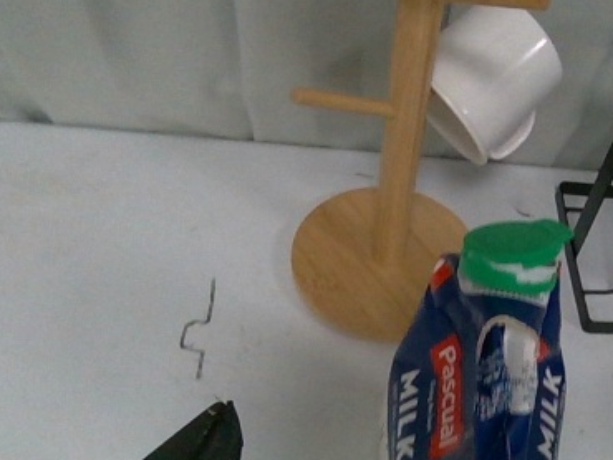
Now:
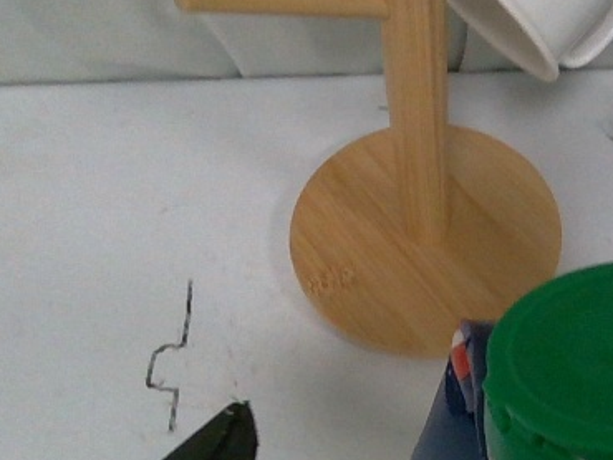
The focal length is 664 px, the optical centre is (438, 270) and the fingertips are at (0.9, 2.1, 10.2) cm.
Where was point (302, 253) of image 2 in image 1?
[300, 265]
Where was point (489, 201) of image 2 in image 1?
[431, 242]
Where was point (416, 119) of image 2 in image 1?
[397, 184]
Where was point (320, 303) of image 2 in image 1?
[311, 300]
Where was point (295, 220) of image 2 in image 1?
[296, 243]
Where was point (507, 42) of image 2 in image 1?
[457, 139]
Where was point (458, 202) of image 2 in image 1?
[410, 241]
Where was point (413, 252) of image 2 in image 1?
[377, 270]
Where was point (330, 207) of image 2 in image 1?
[320, 236]
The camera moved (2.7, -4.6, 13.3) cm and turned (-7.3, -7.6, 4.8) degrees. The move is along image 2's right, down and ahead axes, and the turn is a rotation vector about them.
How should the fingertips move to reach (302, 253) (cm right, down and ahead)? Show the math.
In image 1: (300, 265)
Lens distortion: small
With the camera's turn undone = (300, 265) rotated by (7.3, 7.6, -4.8) degrees = (386, 189)
Disparity in x = 386 - 302 = 84 px
Pixels from centre = 386 - 438 = -52 px
Depth = (focal length * move right - pixels from centre * move ahead) / disparity = (664 * 2.7 - (-52) * 13.3) / 84 = (1792.8 - (-691.6)) / 84 = 2484.4 / 84 = 29.6 cm
Right of the camera = (x - centre x) * depth / focal length = (302 - 438) * 29.6 / 664 = -6.1 cm
Down from the camera = (y - centre y) * depth / focal length = (253 - 270) * 29.6 / 664 = -0.8 cm
Offset = (right, down, depth) - fingertips = (-6.1, -0.8, 29.6) - (0.9, 2.1, 10.2) = (-7.0, -2.9, 19.4) cm
Would the fingertips close on that exact spot? no
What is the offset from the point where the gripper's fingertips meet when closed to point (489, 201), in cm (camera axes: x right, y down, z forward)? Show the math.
In image 1: (431, 242)
Lens distortion: small
With the camera's turn undone = (431, 242) rotated by (7.3, 7.6, -4.8) degrees = (514, 153)
Disparity in y = 153 - 201 = -48 px
Pixels from centre = 153 - 270 = -117 px
Depth = (focal length * move down - pixels from centre * move ahead) / disparity = (664 * (-4.6) - (-117) * 13.3) / (-48) = (-3054.4 - (-1556.1)) / (-48) = -1498.3 / (-48) = 31.2 cm
Right of the camera = (x - centre x) * depth / focal length = (489 - 438) * 31.2 / 664 = 2.4 cm
Down from the camera = (y - centre y) * depth / focal length = (201 - 270) * 31.2 / 664 = -3.2 cm
Offset = (right, down, depth) - fingertips = (2.4, -3.2, 31.2) - (0.9, 2.1, 10.2) = (1.5, -5.3, 21.0) cm
Would the fingertips close on that exact spot? no
